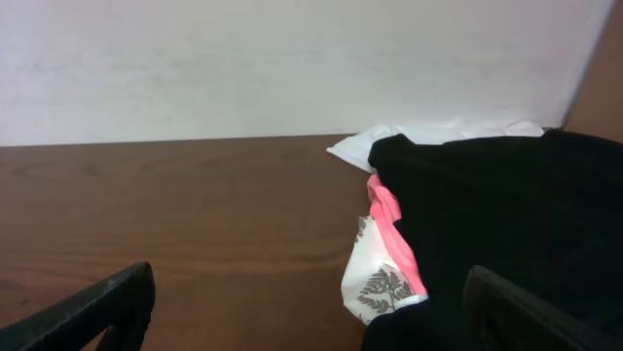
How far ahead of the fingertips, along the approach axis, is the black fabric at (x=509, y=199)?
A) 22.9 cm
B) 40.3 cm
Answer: A)
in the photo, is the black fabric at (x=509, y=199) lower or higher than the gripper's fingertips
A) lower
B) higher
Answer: B)
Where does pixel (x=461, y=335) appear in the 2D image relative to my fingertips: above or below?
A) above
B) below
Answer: B)
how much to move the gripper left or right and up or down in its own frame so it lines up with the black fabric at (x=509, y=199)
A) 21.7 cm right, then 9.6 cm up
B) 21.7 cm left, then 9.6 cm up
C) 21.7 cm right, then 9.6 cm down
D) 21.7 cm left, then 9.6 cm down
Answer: C)
